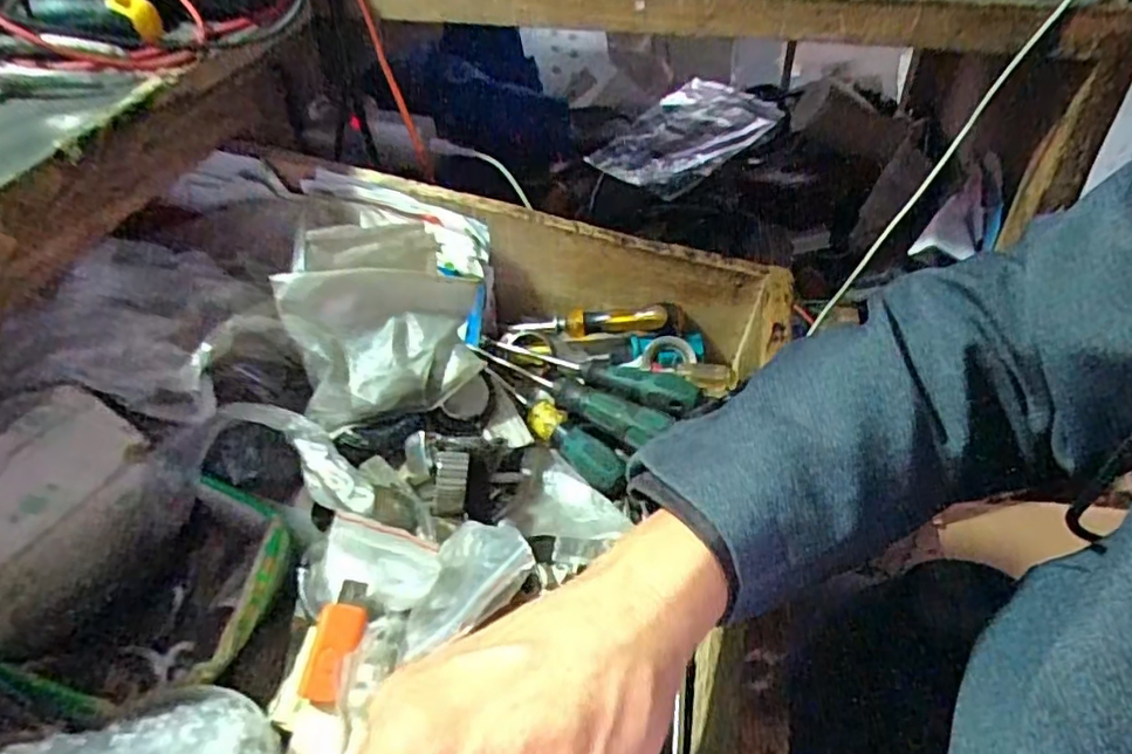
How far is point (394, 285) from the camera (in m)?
0.38
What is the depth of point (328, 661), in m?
0.31
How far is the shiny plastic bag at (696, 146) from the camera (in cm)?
85.2
